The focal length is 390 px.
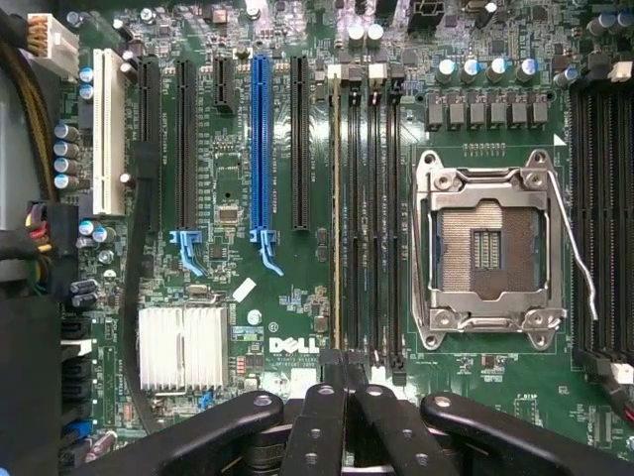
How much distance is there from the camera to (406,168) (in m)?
0.203

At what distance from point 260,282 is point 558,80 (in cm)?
18.6

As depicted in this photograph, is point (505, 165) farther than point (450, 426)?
Yes

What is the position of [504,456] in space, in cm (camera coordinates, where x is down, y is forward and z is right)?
(4.8, 8.6, 4.2)

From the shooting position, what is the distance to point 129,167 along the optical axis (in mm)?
202

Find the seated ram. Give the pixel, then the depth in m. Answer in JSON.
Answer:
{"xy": [335, 218], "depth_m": 0.204}

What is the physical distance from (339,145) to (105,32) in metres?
0.145

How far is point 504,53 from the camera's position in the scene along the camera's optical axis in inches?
7.93

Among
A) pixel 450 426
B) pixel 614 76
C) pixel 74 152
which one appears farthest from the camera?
pixel 74 152

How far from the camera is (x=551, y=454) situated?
0.078m

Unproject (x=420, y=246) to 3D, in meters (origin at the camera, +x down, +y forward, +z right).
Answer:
(0.002, 0.201, 0.054)

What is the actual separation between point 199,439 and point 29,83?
0.663 ft

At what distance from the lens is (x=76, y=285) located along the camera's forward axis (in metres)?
0.202

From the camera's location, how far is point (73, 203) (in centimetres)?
21.3

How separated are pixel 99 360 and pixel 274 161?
14.6 centimetres

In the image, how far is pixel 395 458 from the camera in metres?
0.076

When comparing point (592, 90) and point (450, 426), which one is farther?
point (592, 90)

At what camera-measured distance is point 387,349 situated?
20.0 centimetres
